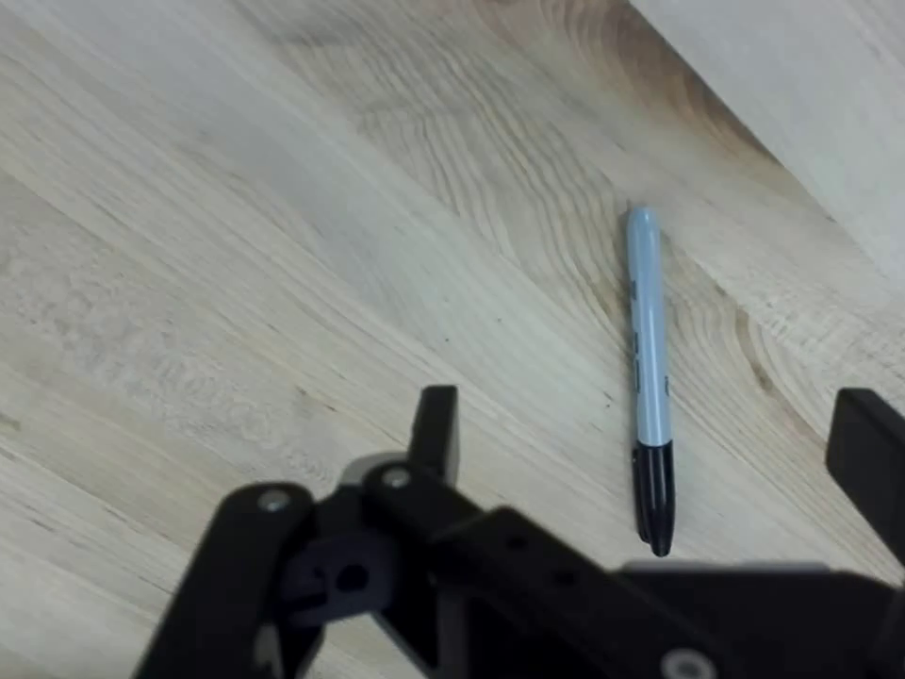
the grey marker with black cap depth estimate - 25.2 centimeters
